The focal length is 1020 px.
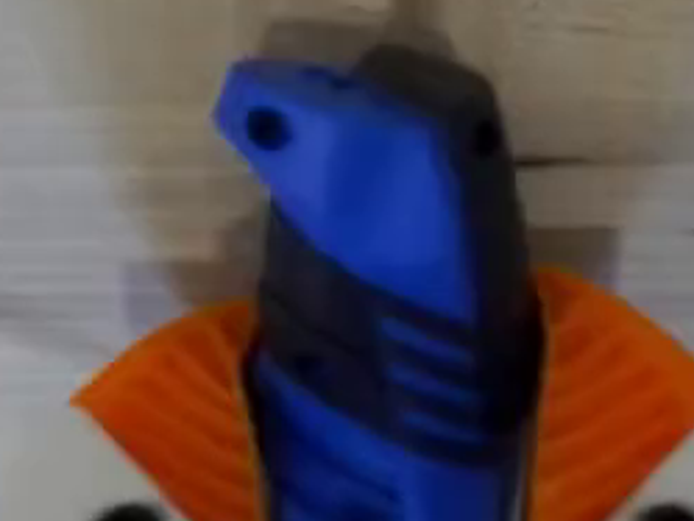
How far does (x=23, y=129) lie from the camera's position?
0.188m

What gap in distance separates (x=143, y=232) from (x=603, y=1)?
96mm

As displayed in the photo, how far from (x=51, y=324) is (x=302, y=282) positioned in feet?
0.196

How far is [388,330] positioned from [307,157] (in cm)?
3.2

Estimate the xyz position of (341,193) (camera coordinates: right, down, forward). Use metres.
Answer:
(-0.001, -0.011, 0.171)

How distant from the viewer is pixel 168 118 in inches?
7.41

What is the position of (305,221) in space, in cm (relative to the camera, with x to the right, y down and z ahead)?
(-0.7, -0.7, 17.5)

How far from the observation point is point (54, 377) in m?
0.211

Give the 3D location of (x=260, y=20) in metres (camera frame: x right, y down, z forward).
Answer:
(-0.015, -0.042, 0.181)

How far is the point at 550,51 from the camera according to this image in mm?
185

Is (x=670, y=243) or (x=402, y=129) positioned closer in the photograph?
(x=402, y=129)

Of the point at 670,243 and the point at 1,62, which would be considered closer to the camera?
the point at 1,62

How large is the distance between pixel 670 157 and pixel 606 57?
0.96 inches

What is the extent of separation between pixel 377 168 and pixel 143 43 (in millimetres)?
48

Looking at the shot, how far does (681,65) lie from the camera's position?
0.186 meters

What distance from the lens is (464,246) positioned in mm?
173

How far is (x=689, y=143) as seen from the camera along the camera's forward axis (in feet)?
0.635

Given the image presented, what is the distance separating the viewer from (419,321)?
17.3 centimetres

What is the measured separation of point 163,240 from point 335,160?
0.150 feet

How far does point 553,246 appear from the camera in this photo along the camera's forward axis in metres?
0.201
